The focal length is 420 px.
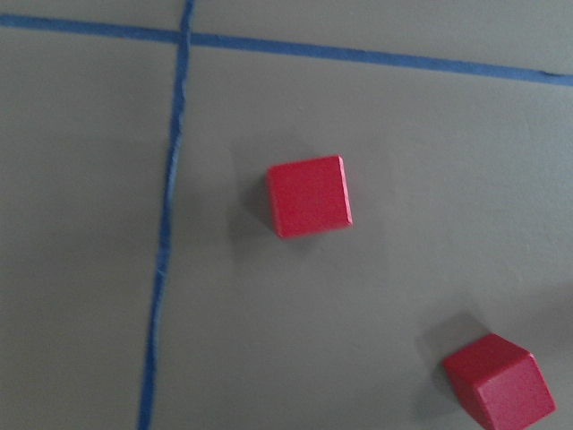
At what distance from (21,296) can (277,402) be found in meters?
0.20

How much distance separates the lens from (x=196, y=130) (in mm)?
318

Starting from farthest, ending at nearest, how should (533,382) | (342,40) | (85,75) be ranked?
(342,40), (85,75), (533,382)

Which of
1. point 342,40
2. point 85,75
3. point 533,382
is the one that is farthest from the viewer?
point 342,40

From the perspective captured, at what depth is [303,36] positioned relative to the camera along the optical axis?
32.7 centimetres

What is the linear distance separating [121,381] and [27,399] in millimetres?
68

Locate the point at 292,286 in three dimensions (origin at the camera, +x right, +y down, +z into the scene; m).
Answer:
(0.004, 0.053, 0.323)

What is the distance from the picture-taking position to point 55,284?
30.3cm

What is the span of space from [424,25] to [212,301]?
0.28 meters

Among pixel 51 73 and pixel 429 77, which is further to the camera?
pixel 429 77

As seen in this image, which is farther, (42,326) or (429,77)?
(429,77)

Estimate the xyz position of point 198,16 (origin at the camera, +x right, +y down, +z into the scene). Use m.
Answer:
(-0.068, -0.154, 0.319)

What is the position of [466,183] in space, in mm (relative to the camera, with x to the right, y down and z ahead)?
(147, -28, 341)

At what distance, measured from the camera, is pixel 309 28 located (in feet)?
1.08

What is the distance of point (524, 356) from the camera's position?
29.1cm

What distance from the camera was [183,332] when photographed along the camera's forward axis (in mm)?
312

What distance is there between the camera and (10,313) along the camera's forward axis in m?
0.30

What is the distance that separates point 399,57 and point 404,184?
0.334ft

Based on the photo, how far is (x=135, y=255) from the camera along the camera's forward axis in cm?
31.2

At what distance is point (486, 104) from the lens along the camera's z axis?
34.4cm

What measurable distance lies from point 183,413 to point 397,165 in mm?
253

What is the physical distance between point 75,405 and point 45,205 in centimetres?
14.8
